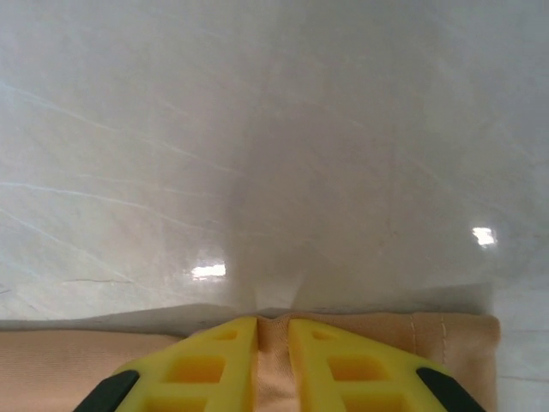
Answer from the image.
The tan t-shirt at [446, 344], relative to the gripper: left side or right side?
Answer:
Right
